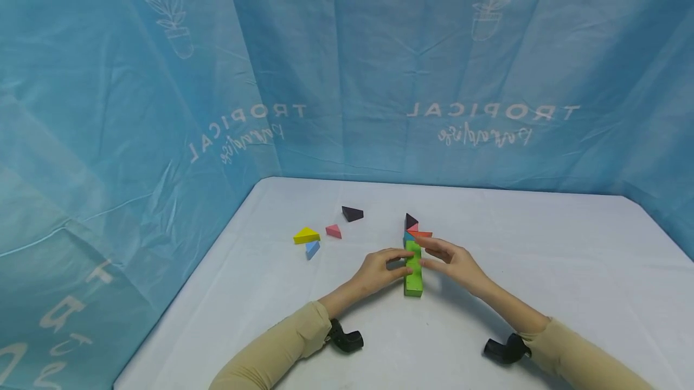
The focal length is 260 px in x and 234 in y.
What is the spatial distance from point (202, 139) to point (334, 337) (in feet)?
1.582

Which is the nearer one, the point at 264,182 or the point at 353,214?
the point at 353,214

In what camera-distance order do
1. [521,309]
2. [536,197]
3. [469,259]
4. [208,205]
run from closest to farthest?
[521,309] < [469,259] < [208,205] < [536,197]

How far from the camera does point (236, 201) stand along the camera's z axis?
0.694 metres

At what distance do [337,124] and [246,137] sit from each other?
239 mm

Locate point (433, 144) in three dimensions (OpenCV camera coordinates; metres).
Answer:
(0.214, -0.148, 0.700)

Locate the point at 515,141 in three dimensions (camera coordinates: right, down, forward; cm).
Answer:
(40.2, -14.5, 65.0)

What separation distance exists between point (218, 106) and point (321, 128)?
9.44 inches

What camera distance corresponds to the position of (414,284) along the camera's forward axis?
48.1 cm

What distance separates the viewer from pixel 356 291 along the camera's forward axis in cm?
44.7

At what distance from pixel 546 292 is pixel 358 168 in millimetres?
529

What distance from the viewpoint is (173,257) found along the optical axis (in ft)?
1.533

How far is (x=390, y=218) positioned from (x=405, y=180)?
188mm

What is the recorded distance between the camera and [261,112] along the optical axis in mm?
661

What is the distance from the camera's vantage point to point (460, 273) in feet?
1.386

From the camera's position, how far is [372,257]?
19.17 inches

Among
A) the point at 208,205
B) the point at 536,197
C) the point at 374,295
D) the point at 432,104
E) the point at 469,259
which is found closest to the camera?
the point at 469,259

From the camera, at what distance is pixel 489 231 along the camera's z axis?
58.4 centimetres

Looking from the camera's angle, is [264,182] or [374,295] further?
[264,182]

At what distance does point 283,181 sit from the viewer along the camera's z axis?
0.794m

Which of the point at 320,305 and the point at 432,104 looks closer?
the point at 320,305

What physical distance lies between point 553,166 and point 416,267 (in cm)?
50.1

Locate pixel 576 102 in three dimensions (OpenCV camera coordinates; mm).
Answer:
(479, -221, 565)
